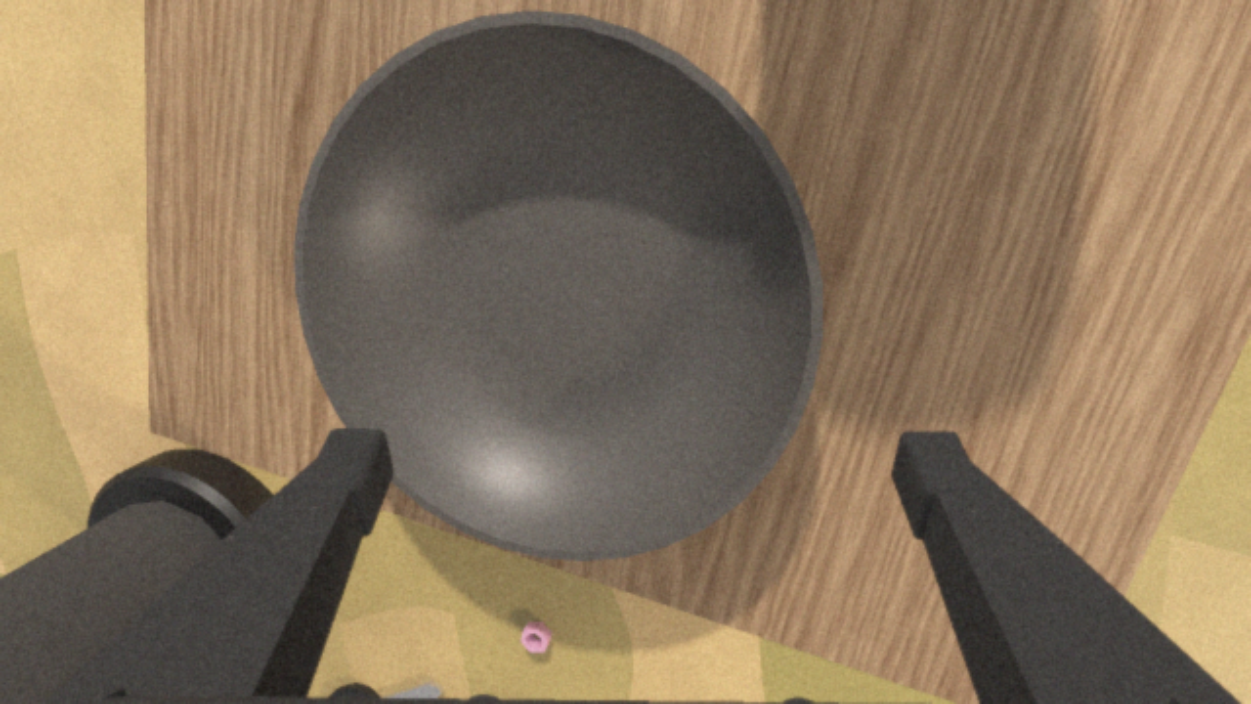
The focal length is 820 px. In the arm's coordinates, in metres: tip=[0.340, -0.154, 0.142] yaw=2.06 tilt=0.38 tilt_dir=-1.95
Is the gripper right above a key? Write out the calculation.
Key: pixel (370, 691)
Going straight down, the gripper lands at: (724, 319)
Offset right in the picture ≈ -0.141 m
Offset up in the picture ≈ -0.169 m
Picture right, in the arm's axes = (cos(yaw), sin(yaw)) = (cos(2.06), sin(2.06)) = (-0.470, 0.883)
Picture up, in the arm's axes = (-sin(yaw), cos(yaw)) = (-0.883, -0.470)
Move = offset right × picture right + offset up × picture up = -0.141 × (-0.470, 0.883) + (-0.169) × (-0.883, -0.470) = (0.215, -0.045) m
Goal = tip + move = (0.340, -0.154) + (0.215, -0.045) = (0.555, -0.199) m
Distance to move = √(0.215² + (-0.045)²) = 0.220 m
Lined up (within 0.02 m)? 0.220 ≥ 0.02, so no
